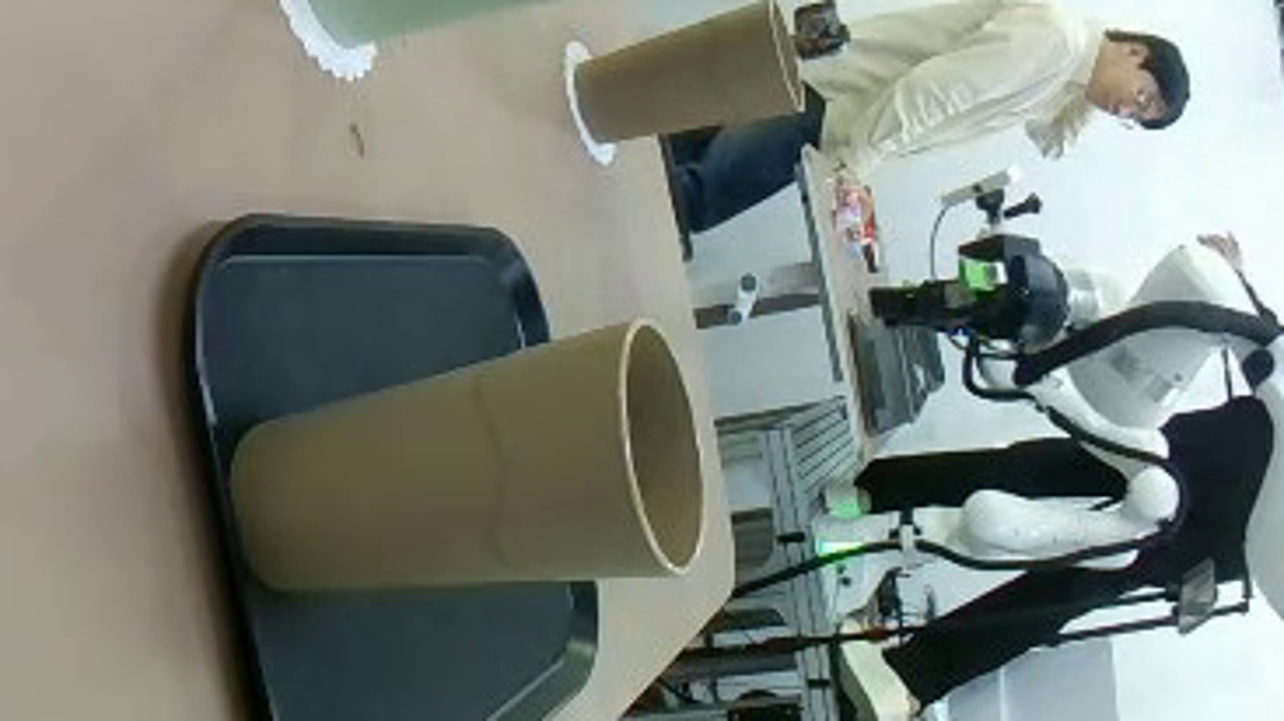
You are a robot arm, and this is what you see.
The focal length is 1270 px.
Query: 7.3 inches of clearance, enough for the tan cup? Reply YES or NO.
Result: YES
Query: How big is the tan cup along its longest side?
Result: roughly 6.9 inches
